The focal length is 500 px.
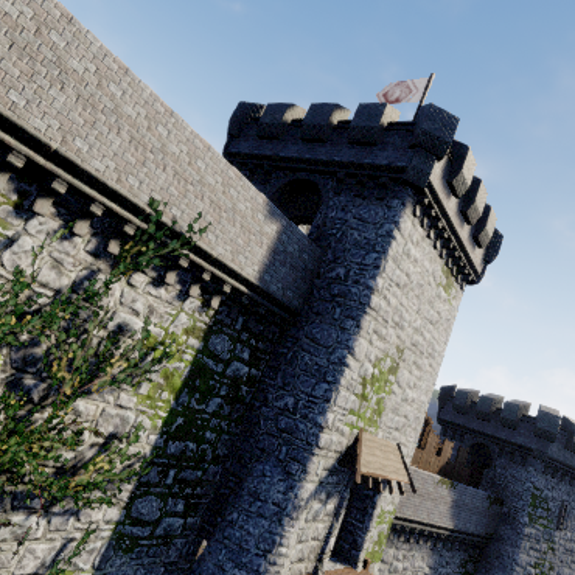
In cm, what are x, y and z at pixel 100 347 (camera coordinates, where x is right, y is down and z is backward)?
(-461, 141, -1318)

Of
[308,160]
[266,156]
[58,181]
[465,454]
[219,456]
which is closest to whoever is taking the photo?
[58,181]

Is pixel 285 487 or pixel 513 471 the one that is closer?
pixel 285 487

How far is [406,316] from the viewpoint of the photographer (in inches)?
802

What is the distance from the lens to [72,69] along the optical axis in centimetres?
1040

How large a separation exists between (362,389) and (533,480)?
23.3 meters

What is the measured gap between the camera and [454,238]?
22.0 metres

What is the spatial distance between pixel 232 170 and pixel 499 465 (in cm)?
3281

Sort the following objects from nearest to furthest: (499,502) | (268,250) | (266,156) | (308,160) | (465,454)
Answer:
(268,250)
(308,160)
(266,156)
(465,454)
(499,502)

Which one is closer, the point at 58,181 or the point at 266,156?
the point at 58,181

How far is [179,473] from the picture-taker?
1646 cm

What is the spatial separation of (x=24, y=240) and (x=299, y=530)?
12.2 metres

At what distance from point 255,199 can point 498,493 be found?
3155cm

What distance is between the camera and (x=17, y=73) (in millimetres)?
9684

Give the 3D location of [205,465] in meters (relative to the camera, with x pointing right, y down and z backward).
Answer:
(-2.56, 5.72, -17.35)

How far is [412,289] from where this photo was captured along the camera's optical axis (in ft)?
66.8

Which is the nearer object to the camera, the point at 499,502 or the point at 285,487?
the point at 285,487

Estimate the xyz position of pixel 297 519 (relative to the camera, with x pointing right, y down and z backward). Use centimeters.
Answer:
(43, 724, -1665)

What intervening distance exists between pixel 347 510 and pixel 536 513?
20.6 m

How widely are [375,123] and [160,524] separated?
51.7 feet

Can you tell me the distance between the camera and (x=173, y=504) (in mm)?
16563

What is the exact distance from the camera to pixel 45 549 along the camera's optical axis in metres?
13.4

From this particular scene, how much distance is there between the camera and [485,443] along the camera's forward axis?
38.6 metres
